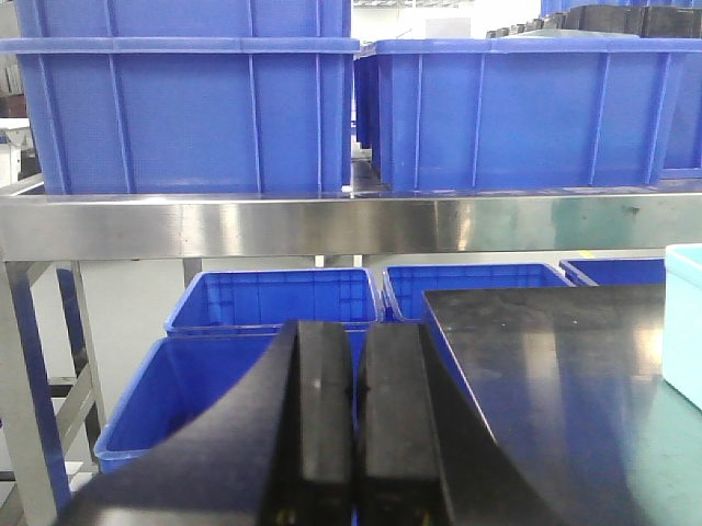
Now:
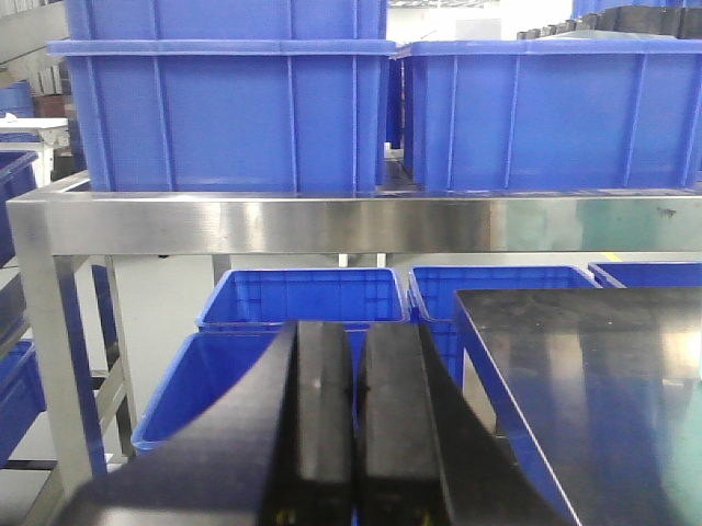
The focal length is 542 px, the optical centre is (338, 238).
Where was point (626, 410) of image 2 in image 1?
[591, 411]
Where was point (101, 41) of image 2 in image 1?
[53, 38]
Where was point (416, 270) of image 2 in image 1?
[390, 269]
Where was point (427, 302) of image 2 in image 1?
[400, 302]
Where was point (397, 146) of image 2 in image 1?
[367, 145]
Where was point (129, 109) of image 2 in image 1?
[85, 108]
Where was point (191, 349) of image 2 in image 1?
[159, 354]
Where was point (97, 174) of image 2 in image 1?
[51, 177]
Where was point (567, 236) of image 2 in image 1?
[534, 235]
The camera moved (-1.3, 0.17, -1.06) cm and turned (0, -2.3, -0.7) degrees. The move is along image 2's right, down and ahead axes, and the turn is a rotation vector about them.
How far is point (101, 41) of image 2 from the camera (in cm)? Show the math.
Match in image 1: (53, 38)
Lens distortion: small
With the camera's turn undone = (53, 38) rotated by (0, 2.3, 0.7) degrees = (83, 39)
Shift in x = 83 - 101 = -18 px
Pixels from centre = 83 - 338 = -255 px
Depth = (focal length * move right - pixels from centre * move ahead) / shift = (542 * (-1.3) - (-255) * (-1.06)) / (-18) = (-704.6 - 270.3) / (-18) = -974.9 / (-18) = 54.2 cm
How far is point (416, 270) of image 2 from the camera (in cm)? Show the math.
Match in image 1: (390, 269)
Lens distortion: small
With the camera's turn undone = (390, 269) rotated by (0, 2.3, 0.7) degrees = (412, 270)
Shift in x = 412 - 416 = -4 px, too small to triangulate
Depth by eye ~ 135.8 cm
